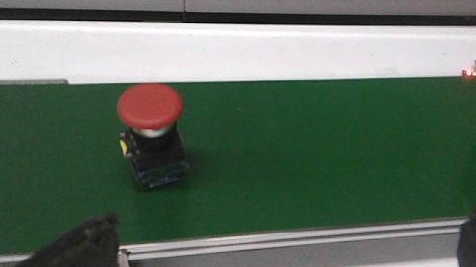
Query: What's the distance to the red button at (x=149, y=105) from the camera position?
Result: about 306 millimeters
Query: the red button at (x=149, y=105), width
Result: about 38 millimeters
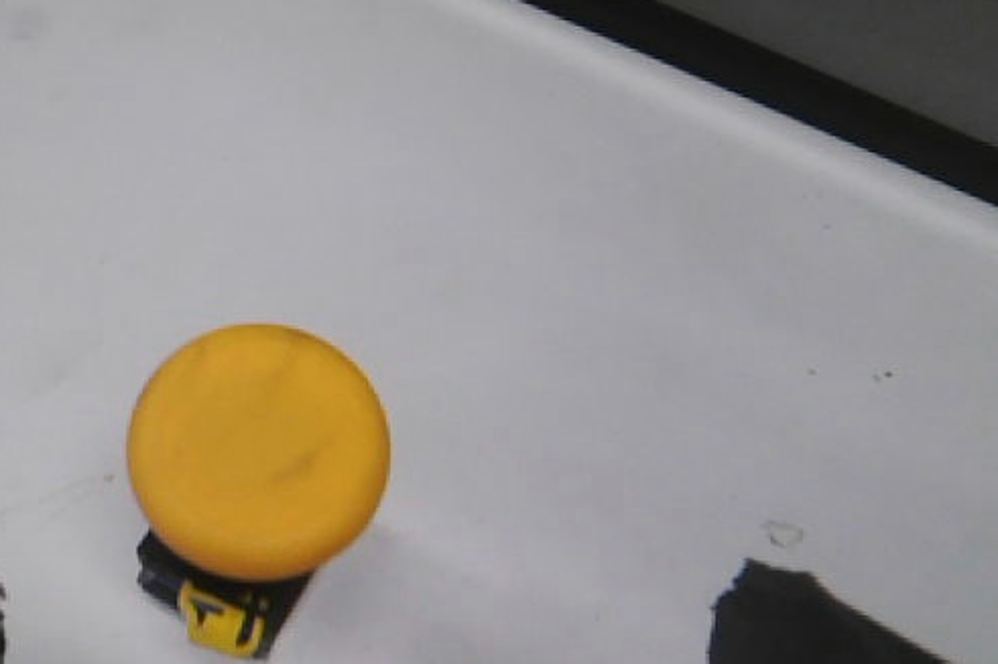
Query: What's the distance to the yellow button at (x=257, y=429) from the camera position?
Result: about 143 millimeters
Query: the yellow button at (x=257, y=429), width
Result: about 37 millimeters
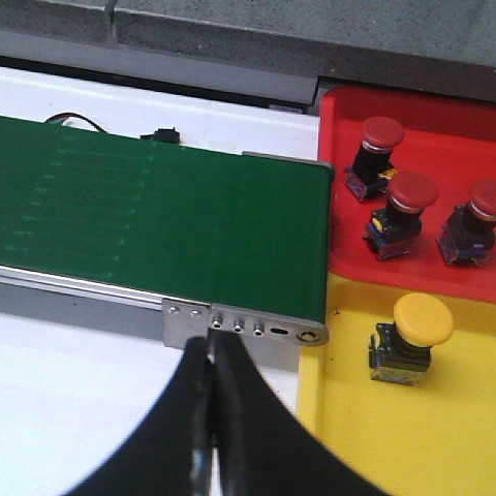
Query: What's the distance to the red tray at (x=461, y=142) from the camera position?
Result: about 558 millimeters
